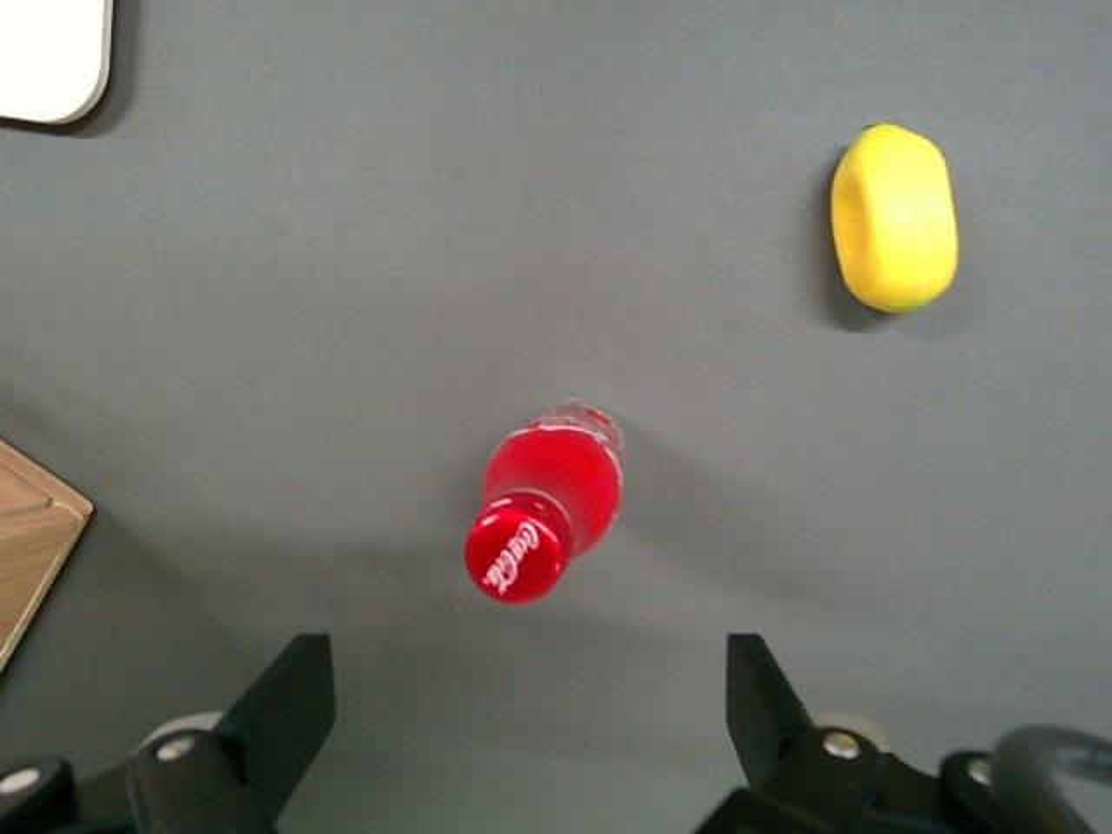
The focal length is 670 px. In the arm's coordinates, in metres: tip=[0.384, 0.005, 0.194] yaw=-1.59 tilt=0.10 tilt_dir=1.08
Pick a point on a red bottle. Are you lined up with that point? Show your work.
Red bottle: at (553, 473)
Spot straight below the gripper: (583, 484)
Gap right in the image: about 0.001 m
Gap up in the image: about 0.031 m
Image right, in the arm's axes = (cos(yaw), sin(yaw)) = (cos(-1.59), sin(-1.59)) = (-0.019, -1.000)
Image up, in the arm's axes = (-sin(yaw), cos(yaw)) = (1.000, -0.019)
Move = gap right * image right + gap up * image up = 0.001 * (-0.019, -1.000) + 0.031 * (1.000, -0.019) = (0.031, -0.002) m
New position = tip + move = (0.384, 0.005) + (0.031, -0.002) = (0.415, 0.003) m
Length of the move = sqrt(0.031^2 + (-0.002)^2) = 0.031 m
Lined up (within 0.02 m)? 0.031 >= 0.02, so no
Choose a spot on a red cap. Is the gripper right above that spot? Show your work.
Red cap: at (515, 542)
Spot straight below the gripper: (583, 484)
Gap right in the image: about -0.004 m
Gap up in the image: about 0.020 m, after correcting for the viewing angle (in raw pixels, the point is below the landing spot)
Image right, in the arm's axes = (cos(yaw), sin(yaw)) = (cos(-1.59), sin(-1.59)) = (-0.019, -1.000)
Image up, in the arm's axes = (-sin(yaw), cos(yaw)) = (1.000, -0.019)
Move = gap right * image right + gap up * image up = -0.004 * (-0.019, -1.000) + 0.020 * (1.000, -0.019) = (0.020, 0.004) m
New position = tip + move = (0.384, 0.005) + (0.020, 0.004) = (0.404, 0.009) m
Length of the move = sqrt(0.020^2 + 0.004^2) = 0.02040 m
Lined up (within 0.02 m)? 0.02040 >= 0.02, so no
